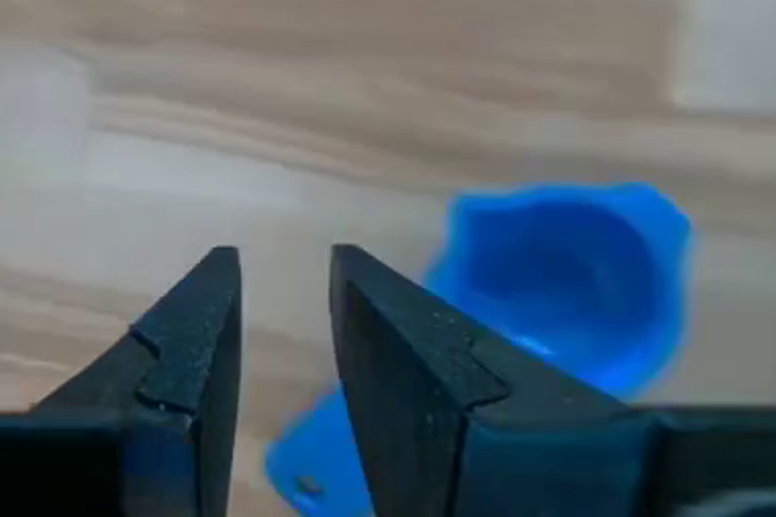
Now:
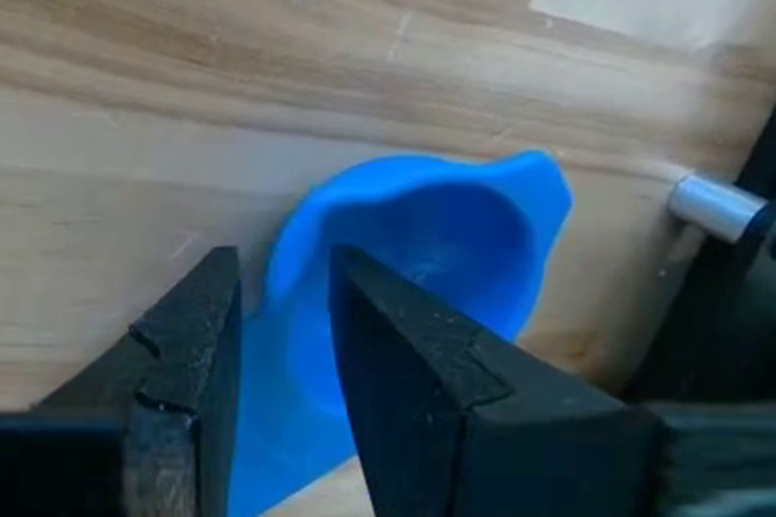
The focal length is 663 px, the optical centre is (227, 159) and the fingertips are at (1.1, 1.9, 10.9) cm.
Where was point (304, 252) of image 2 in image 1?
[454, 268]
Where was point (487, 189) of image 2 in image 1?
[607, 209]
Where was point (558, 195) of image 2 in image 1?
[672, 217]
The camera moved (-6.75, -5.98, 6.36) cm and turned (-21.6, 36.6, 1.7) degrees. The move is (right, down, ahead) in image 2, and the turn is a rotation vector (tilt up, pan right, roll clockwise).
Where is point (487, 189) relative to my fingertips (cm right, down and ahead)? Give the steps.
In image 1: (607, 209)
Lens distortion: small
With the camera's turn undone = (607, 209) rotated by (21.6, -36.6, -1.7) degrees = (147, -50)
Shift in x = 147 - 487 = -340 px
Pixels from centre = 147 - 227 = -80 px
Depth = (focal length * move right - pixels from centre * move ahead) / shift = (663 * (-6.75) - (-80) * 6.36) / (-340) = (-4475.25 - (-508.8)) / (-340) = -3966.45 / (-340) = 11.7 cm
Right of the camera = (x - centre x) * depth / focal length = (487 - 227) * 11.7 / 663 = 4.6 cm
Down from the camera = (y - centre y) * depth / focal length = (189 - 159) * 11.7 / 663 = 0.5 cm
Offset = (right, down, depth) - fingertips = (4.6, 0.5, 11.7) - (1.1, 1.9, 10.9) = (3.5, -1.4, 0.8) cm
Is that point where the fingertips would close? maybe
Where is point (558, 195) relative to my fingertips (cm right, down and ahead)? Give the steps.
In image 1: (672, 217)
Lens distortion: small
With the camera's turn undone = (672, 217) rotated by (21.6, -36.6, -1.7) degrees = (196, -41)
Shift in x = 196 - 558 = -362 px
Pixels from centre = 196 - 227 = -31 px
Depth = (focal length * move right - pixels from centre * move ahead) / shift = (663 * (-6.75) - (-31) * 6.36) / (-362) = (-4475.25 - (-197.16)) / (-362) = -4278.09 / (-362) = 11.8 cm
Right of the camera = (x - centre x) * depth / focal length = (558 - 227) * 11.8 / 663 = 5.9 cm
Down from the camera = (y - centre y) * depth / focal length = (195 - 159) * 11.8 / 663 = 0.6 cm
Offset = (right, down, depth) - fingertips = (5.9, 0.6, 11.8) - (1.1, 1.9, 10.9) = (4.8, -1.3, 0.9) cm
Is that point where the fingertips would close? maybe
